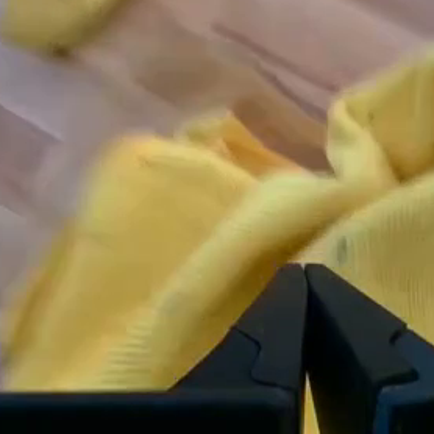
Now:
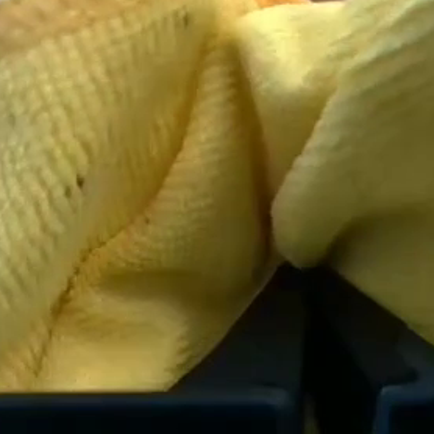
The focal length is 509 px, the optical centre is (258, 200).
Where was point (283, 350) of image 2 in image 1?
on the gripper
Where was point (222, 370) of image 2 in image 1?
on the gripper
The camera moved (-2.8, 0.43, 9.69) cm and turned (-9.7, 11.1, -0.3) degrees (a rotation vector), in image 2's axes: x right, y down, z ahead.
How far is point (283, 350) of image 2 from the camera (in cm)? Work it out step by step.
Match in image 1: it moves with the camera, so can't triangulate
Depth ≈ 6.8 cm
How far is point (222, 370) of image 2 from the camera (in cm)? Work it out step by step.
Match in image 1: it moves with the camera, so can't triangulate
Depth ≈ 6.2 cm
